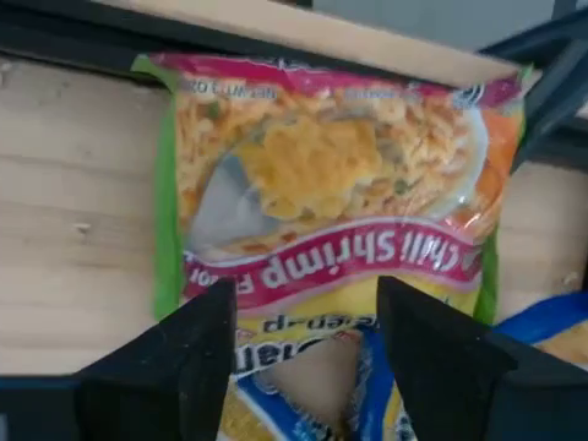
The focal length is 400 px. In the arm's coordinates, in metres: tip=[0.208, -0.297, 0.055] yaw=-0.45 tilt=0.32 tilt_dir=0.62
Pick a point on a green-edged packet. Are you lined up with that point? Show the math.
Green-edged packet: at (327, 195)
Spot straight below the gripper: (304, 283)
Offset right in the image ≈ 0.006 m
Offset up in the image ≈ 0.026 m
Image right, in the arm's axes = (cos(yaw), sin(yaw)) = (cos(-0.45), sin(-0.45)) = (0.900, -0.435)
Image up, in the arm's axes = (-sin(yaw), cos(yaw)) = (0.435, 0.900)
Move = offset right × image right + offset up × image up = 0.006 × (0.900, -0.435) + 0.026 × (0.435, 0.900) = (0.017, 0.021) m
Target = tip + move = (0.208, -0.297) + (0.017, 0.021) = (0.225, -0.276) m
Length of the move = √(0.017² + 0.021²) = 0.027 m
Lined up (within 0.02 m)? 0.027 ≥ 0.02, so no
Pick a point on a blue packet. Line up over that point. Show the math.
Blue packet: at (571, 343)
Spot straight below the gripper: (304, 283)
Offset right in the image ≈ 0.105 m
Offset up in the image ≈ -0.029 m
Image right, in the arm's axes = (cos(yaw), sin(yaw)) = (cos(-0.45), sin(-0.45)) = (0.900, -0.435)
Image up, in the arm's axes = (-sin(yaw), cos(yaw)) = (0.435, 0.900)
Move = offset right × image right + offset up × image up = 0.105 × (0.900, -0.435) + (-0.029) × (0.435, 0.900) = (0.082, -0.072) m
Target = tip + move = (0.208, -0.297) + (0.082, -0.072) = (0.290, -0.369) m
Length of the move = √(0.082² + (-0.072)²) = 0.109 m
Lined up already (within 0.02 m)? 0.109 ≥ 0.02, so no
